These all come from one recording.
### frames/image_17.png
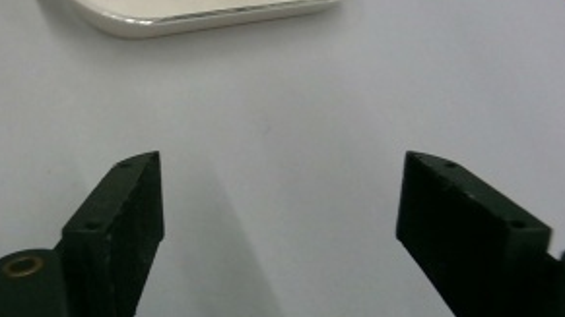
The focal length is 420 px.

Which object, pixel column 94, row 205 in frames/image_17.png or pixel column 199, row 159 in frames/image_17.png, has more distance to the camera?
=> pixel column 199, row 159 in frames/image_17.png
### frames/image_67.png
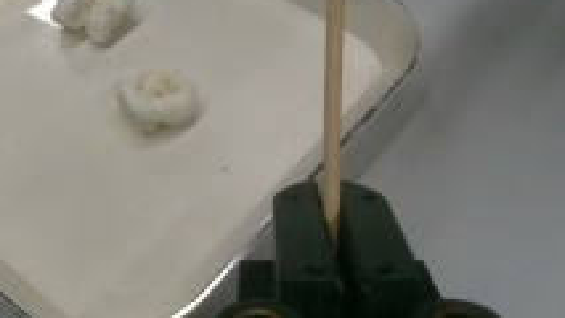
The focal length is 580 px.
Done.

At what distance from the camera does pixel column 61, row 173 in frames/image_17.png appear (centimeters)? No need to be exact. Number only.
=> 13
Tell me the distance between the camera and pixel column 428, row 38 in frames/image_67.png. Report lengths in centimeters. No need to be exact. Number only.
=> 21
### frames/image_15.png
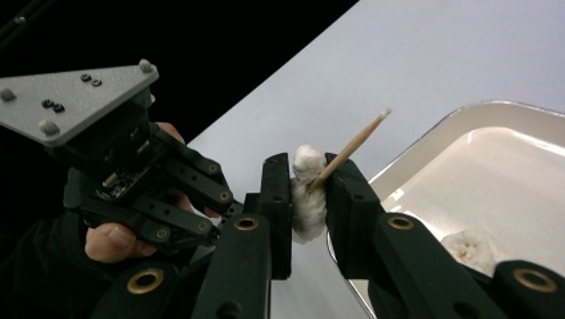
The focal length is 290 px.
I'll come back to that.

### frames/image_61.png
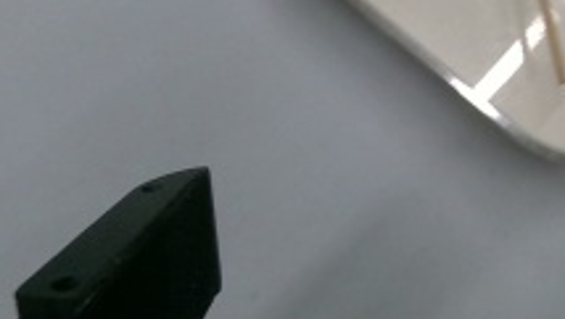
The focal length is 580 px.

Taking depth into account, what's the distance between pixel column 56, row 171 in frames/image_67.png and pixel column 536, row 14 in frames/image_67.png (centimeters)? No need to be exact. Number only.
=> 18
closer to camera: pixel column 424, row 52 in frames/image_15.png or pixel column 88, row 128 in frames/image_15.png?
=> pixel column 88, row 128 in frames/image_15.png
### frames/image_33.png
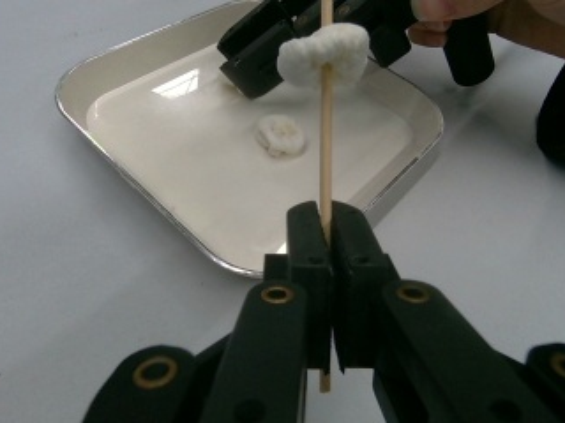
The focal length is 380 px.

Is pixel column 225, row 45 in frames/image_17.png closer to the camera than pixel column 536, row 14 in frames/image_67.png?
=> yes
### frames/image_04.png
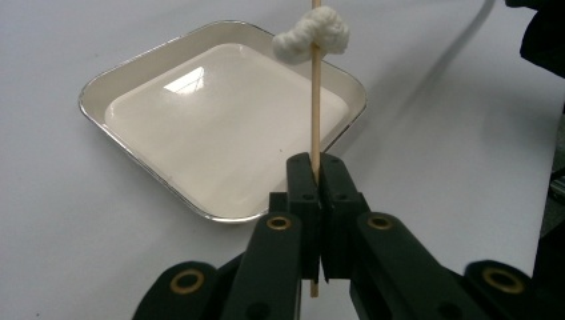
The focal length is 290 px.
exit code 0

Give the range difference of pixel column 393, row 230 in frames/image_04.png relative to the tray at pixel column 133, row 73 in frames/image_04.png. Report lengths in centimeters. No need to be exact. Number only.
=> -14
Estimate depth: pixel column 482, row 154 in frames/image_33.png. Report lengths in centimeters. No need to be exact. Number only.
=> 22
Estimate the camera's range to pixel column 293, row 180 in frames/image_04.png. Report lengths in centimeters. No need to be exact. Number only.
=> 9
